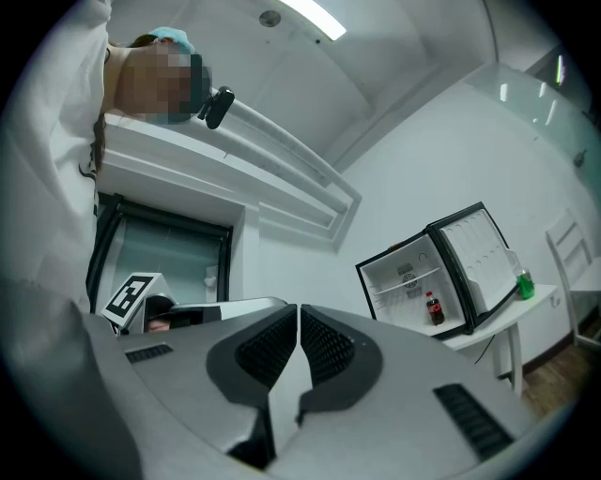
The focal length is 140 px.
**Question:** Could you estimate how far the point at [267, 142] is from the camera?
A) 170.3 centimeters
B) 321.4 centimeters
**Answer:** A

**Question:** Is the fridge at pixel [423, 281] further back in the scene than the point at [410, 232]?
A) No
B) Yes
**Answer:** A

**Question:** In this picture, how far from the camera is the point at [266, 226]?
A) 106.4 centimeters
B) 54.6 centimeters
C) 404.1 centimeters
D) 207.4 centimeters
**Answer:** A

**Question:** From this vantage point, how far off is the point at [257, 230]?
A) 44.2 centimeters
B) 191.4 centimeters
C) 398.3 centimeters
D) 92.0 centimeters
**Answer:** D

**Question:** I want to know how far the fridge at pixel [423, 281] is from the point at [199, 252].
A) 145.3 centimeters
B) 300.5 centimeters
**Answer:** A

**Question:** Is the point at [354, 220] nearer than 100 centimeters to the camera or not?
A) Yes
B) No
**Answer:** B

